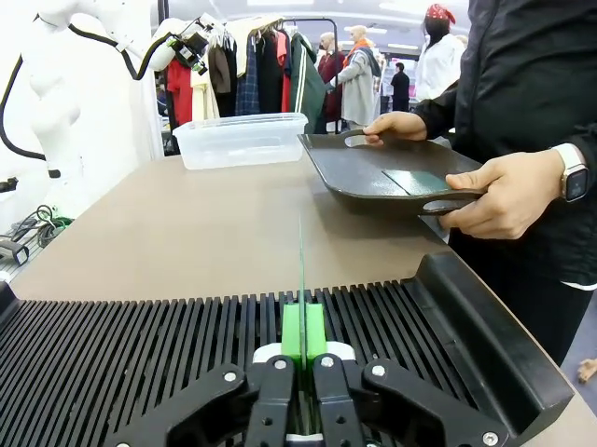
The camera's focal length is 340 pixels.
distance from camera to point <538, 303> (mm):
401
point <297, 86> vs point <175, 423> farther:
point <297, 86>
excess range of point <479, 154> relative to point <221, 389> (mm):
371
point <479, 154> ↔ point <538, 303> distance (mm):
246
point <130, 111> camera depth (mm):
1706
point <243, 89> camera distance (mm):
1776
